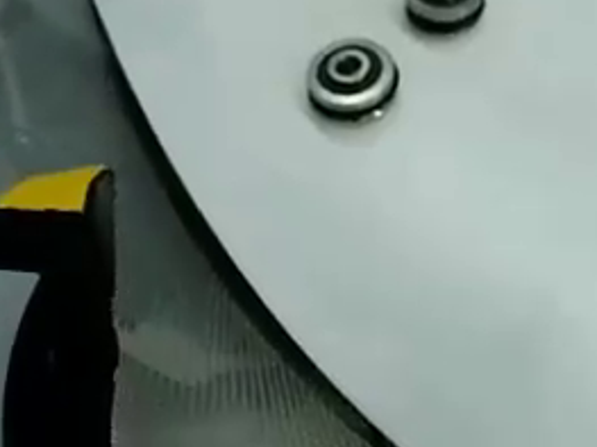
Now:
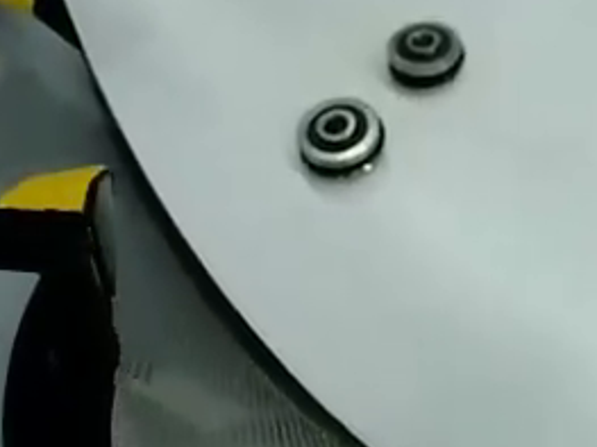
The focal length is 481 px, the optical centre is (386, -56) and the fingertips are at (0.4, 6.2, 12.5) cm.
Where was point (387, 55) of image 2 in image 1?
out of view
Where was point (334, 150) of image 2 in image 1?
[345, 93]
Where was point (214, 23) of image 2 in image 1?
out of view
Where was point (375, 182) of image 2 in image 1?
[385, 130]
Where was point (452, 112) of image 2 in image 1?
[468, 62]
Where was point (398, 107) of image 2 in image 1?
[413, 52]
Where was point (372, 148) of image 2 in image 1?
[384, 93]
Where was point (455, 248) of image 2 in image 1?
[465, 206]
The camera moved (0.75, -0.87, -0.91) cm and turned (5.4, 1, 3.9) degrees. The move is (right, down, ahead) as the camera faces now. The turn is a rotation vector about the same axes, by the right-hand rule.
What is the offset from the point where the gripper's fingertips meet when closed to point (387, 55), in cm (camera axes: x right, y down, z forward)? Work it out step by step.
In image 1: out of view, so can't triangulate
Depth ≈ 26.5 cm
Right of the camera = (x - centre x) · depth / focal length = (387 - 386) · 26.5 / 481 = 0.1 cm
Down from the camera = (y - centre y) · depth / focal length = (55 - (-56)) · 26.5 / 481 = 6.1 cm
Offset = (right, down, depth) - fingertips = (0.1, 6.1, 26.5) - (0.4, 6.2, 12.5) = (-0.3, -0.1, 14.0) cm
Would the fingertips close on that exact spot? no
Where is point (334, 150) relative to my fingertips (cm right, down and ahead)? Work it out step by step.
In image 1: (345, 93)
Lens distortion: too large to triangulate
Depth ≈ 21.2 cm
Right of the camera ≈ -2.5 cm
Down from the camera ≈ 9.8 cm
Offset = (right, down, depth) - fingertips = (-2.5, 9.8, 21.2) - (0.4, 6.2, 12.5) = (-2.9, 3.6, 8.7) cm
Would the fingertips close on that exact spot? no
